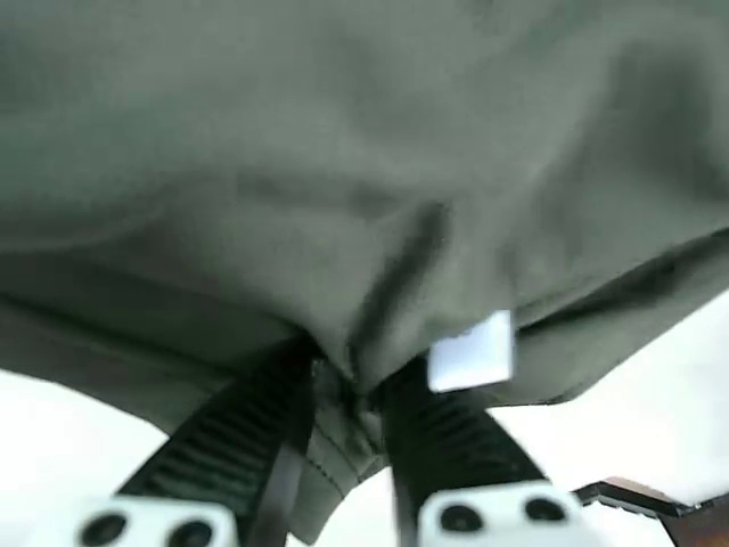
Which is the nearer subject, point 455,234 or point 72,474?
point 455,234

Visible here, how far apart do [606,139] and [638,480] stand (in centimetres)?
15.2

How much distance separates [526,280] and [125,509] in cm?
9.1

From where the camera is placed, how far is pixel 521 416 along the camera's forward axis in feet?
0.527

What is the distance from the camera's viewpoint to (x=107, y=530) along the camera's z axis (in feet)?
0.238

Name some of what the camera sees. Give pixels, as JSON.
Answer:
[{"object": "dark green shirt", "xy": [341, 172]}]

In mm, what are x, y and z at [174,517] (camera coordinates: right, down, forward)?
(-27, 34, 73)

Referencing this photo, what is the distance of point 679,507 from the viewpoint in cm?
22.3

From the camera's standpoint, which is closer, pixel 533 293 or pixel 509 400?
pixel 533 293

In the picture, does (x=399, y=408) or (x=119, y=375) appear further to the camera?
(x=119, y=375)

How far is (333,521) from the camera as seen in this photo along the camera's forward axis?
18.7 centimetres

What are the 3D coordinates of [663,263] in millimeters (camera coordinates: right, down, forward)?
(73, -2, 125)

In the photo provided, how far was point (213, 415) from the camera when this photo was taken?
98 mm

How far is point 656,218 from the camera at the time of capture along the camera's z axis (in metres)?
0.114

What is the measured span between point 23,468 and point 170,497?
0.314 ft

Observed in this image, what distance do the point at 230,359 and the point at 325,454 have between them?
1.51 inches

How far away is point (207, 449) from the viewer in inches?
3.53

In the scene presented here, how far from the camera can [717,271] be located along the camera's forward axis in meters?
0.121
